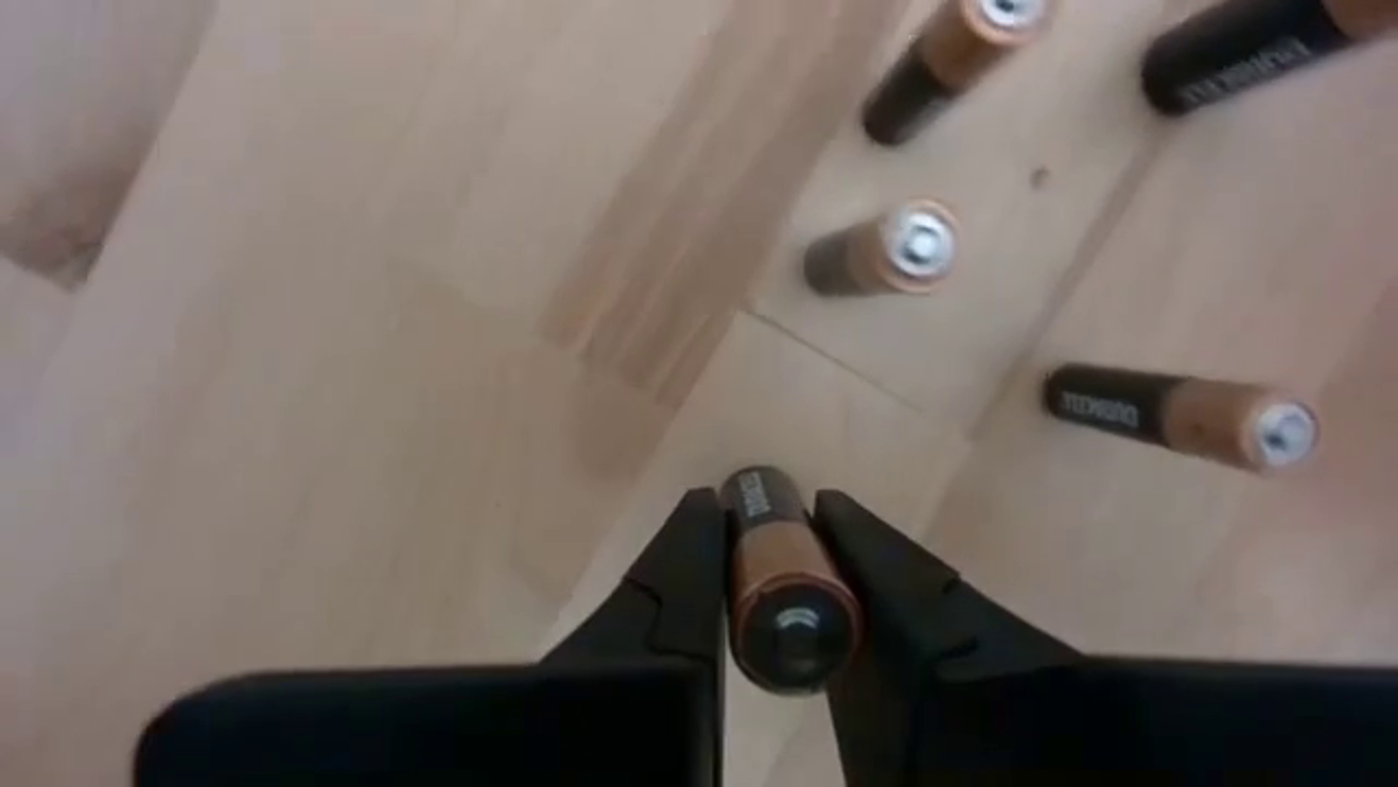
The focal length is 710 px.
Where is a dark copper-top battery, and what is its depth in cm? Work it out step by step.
Location: (769, 573)
Edges: (733, 583), (840, 576)
Span in the image = √((840 - 733)² + (583 - 576)²) = 107 px
Physical span ≈ 1.1 cm
Distance = focal length × physical span / span in the image = 710 × 1.1 / 107 = 7.3 cm
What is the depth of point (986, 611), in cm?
6.8
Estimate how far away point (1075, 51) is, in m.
0.108
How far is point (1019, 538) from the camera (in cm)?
11.7
